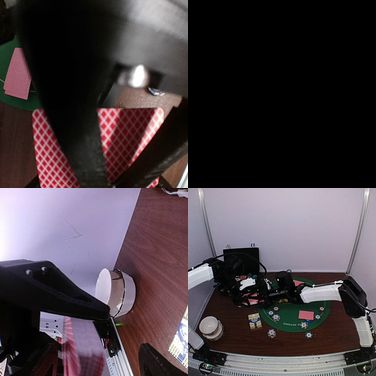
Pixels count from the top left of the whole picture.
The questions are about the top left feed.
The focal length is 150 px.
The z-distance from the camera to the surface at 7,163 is 10 in.
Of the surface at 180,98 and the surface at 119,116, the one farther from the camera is the surface at 180,98.
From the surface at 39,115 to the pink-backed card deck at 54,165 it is 1 in.
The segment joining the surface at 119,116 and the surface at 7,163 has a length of 12 in.
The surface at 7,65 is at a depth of 10 in.
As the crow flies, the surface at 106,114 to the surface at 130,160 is 1 in.
